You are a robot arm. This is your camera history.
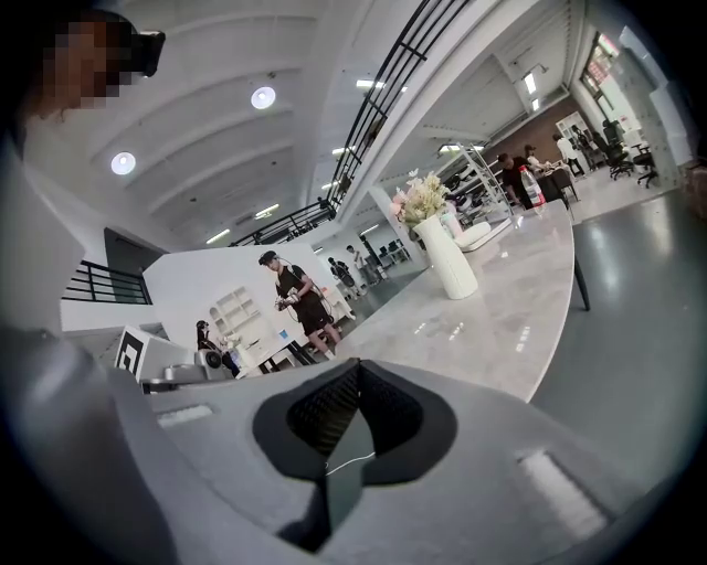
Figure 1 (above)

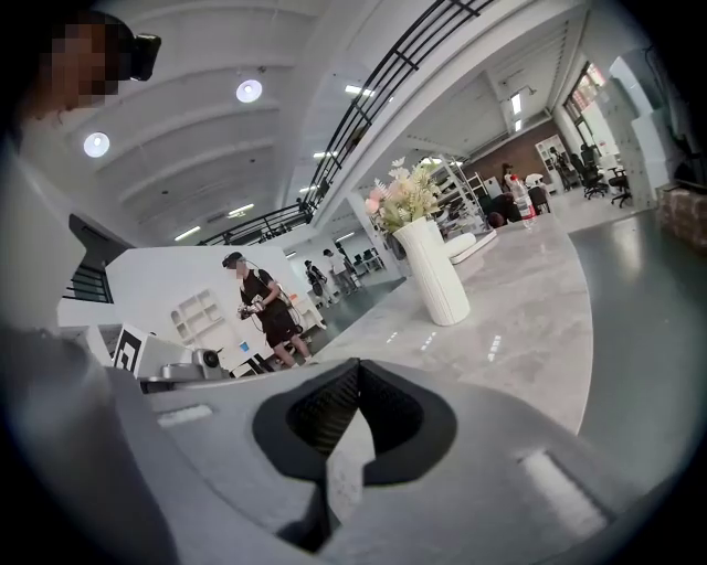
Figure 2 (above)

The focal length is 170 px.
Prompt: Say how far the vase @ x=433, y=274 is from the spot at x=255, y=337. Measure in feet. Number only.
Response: 12.3

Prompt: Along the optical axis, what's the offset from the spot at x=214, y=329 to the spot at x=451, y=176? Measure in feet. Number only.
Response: -1.9

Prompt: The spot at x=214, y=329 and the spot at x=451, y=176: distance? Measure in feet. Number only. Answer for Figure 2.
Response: 16.0

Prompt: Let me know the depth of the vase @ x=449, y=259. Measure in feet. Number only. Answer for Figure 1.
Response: 1.4

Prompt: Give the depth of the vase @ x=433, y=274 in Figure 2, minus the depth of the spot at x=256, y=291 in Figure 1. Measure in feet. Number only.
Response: -9.9

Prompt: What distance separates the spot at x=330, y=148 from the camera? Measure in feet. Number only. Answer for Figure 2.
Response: 11.7

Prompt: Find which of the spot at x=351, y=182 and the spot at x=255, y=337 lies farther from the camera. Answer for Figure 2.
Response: spot at x=351, y=182

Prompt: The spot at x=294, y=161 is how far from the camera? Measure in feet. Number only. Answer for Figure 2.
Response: 17.1

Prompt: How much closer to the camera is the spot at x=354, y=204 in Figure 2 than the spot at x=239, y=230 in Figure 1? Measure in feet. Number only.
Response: 12.9

